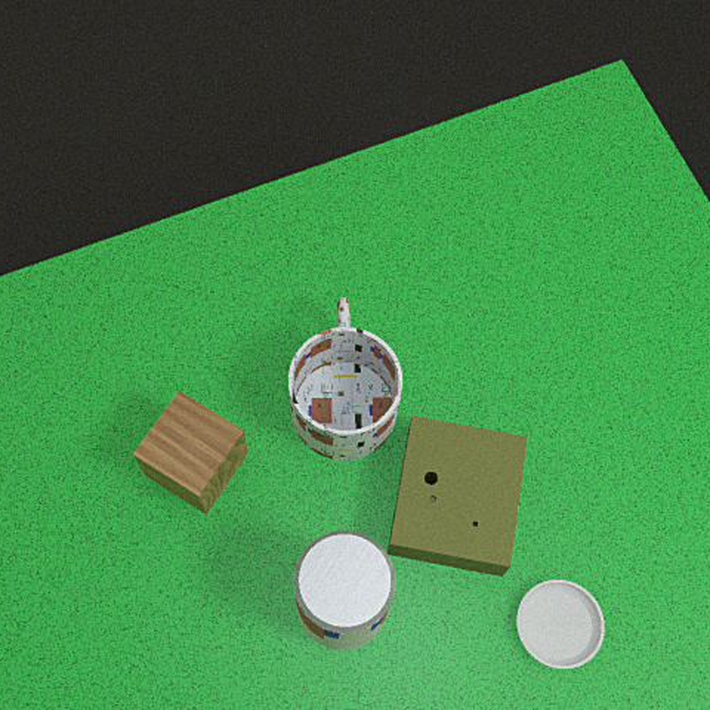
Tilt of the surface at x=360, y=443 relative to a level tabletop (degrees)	90
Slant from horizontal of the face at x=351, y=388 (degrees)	0
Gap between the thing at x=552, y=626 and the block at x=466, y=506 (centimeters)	2
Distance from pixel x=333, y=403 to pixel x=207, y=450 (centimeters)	13
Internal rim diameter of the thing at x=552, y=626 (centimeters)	7
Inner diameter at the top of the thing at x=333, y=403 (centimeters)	9
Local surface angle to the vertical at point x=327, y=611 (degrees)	90
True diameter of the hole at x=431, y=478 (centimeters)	1
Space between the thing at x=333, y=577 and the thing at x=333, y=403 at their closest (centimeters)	8
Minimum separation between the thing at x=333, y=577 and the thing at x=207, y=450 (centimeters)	10
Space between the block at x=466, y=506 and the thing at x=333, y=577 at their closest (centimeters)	2
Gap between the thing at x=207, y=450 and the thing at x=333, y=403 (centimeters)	4
